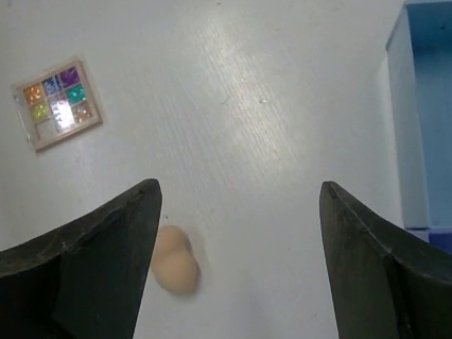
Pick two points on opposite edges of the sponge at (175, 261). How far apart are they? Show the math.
Real span ≈ 4.8 cm
Endpoints: (171, 292), (181, 230)
Span in pixels = √((181 − 171)² + (292 − 230)²) = 63 px
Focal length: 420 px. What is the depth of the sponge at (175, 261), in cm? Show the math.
Distance = focal length × real span / span in pixels = 420 × 4.8 / 63 = 32.0 cm
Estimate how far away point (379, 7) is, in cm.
38.8
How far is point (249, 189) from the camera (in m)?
0.364
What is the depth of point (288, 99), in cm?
37.8
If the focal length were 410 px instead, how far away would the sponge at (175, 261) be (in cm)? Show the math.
Distance = focal length × real span / span in pixels = 410 × 4.8 / 63 = 31.2 cm
